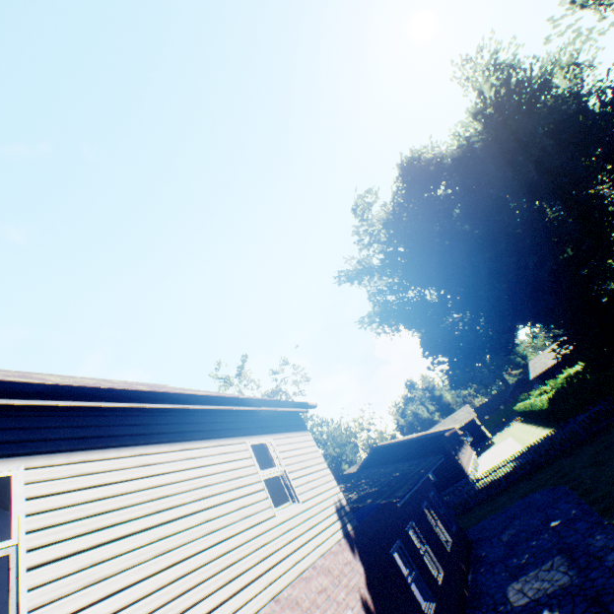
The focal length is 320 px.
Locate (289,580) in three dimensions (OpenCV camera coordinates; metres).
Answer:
(-0.30, 4.63, 5.32)

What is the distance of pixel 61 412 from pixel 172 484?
1.91 meters

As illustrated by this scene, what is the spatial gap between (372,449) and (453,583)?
61.6 ft

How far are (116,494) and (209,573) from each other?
1.70 metres

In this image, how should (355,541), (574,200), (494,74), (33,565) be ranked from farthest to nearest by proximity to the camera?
1. (574,200)
2. (494,74)
3. (355,541)
4. (33,565)

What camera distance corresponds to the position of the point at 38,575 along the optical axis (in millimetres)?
3063

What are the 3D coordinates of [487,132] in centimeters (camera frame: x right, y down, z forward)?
(1384, -1339, 2433)

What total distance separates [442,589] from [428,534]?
2.01 metres

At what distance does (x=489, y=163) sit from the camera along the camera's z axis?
2460 cm

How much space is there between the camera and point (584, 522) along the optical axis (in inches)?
398

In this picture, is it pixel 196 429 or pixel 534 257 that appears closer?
pixel 196 429

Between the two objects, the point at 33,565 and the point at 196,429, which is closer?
the point at 33,565

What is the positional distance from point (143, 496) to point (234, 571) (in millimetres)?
1782

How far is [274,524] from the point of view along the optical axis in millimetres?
5904

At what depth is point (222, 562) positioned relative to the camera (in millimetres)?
4614

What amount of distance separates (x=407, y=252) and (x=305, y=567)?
28191 millimetres

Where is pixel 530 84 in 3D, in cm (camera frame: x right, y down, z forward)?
(1404, -1398, 1993)

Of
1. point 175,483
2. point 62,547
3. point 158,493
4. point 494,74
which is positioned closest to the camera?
point 62,547

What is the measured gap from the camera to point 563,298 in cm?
2556

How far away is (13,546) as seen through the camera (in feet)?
10.1

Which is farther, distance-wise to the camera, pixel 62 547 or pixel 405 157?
pixel 405 157

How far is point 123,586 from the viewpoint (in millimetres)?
3520

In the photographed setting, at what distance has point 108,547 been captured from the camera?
366 cm
